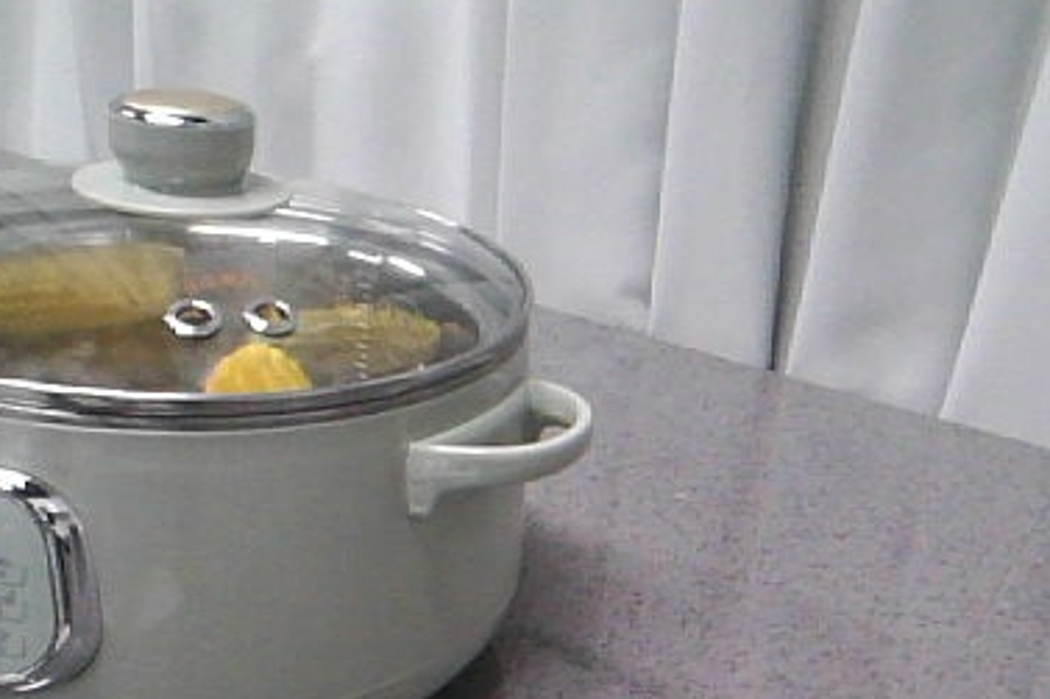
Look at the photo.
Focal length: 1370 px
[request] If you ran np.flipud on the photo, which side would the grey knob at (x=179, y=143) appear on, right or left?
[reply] Left.
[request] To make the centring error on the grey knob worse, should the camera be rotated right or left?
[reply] Right.
